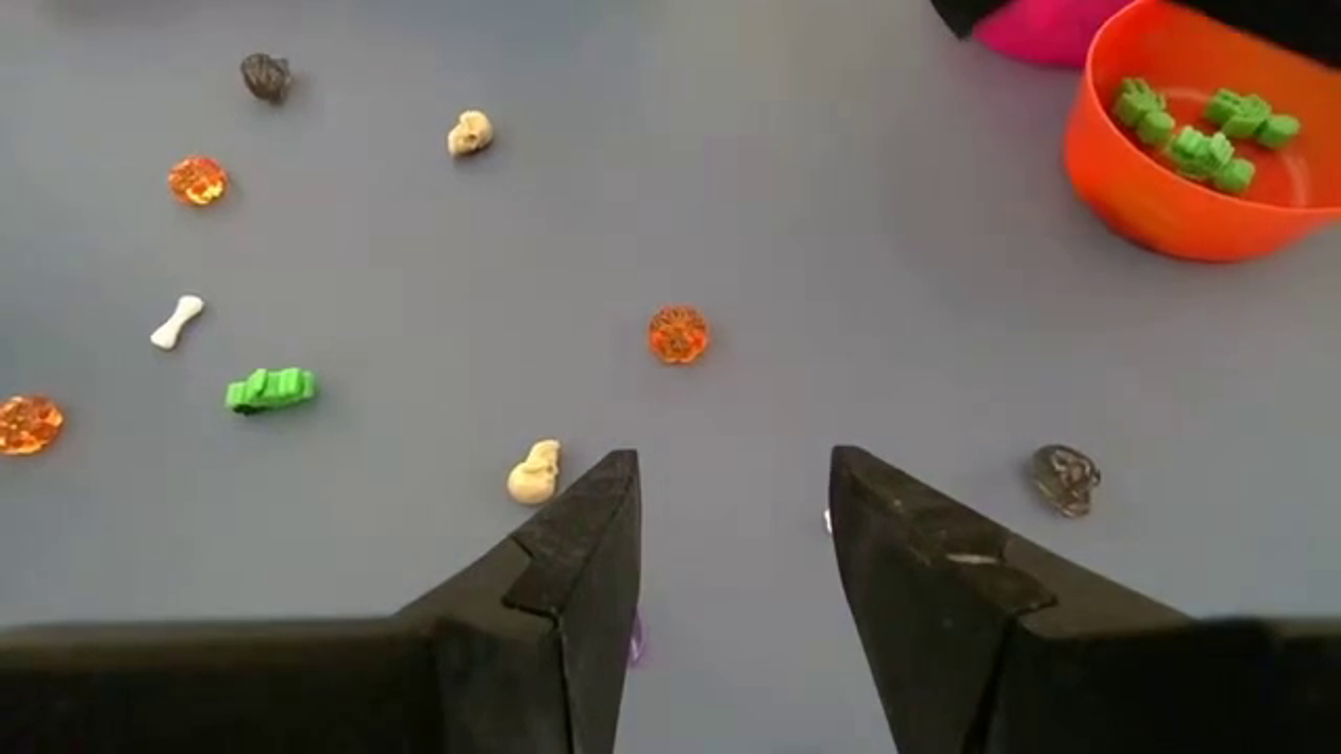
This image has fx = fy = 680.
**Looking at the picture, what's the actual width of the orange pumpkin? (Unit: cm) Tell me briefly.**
2.5 cm, roughly.

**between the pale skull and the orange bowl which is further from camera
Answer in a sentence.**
The farther one is the orange bowl.

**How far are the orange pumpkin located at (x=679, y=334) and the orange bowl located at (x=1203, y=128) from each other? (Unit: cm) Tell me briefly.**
Approximately 25.6 cm.

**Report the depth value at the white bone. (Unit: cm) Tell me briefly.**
28.7 cm from the camera.

